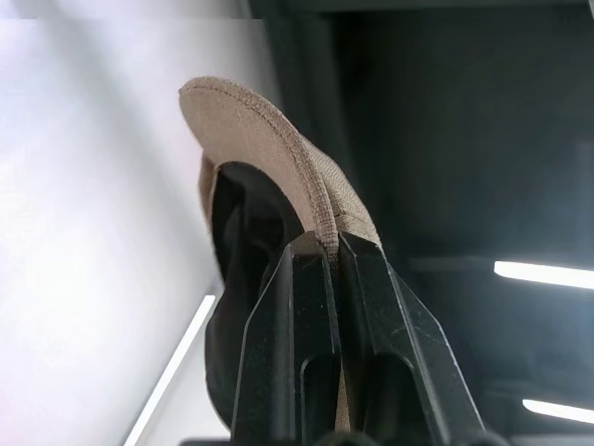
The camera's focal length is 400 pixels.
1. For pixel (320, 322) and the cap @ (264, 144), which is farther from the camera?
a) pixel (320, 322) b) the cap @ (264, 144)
b
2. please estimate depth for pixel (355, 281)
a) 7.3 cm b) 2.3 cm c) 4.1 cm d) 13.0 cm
a
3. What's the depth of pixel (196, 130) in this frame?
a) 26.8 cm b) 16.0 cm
b
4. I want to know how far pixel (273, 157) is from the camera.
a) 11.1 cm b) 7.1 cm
a
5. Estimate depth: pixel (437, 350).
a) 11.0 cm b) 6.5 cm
b
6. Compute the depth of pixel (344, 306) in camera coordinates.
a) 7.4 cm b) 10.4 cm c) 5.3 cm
a
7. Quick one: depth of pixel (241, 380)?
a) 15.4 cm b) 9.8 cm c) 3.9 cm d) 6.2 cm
d
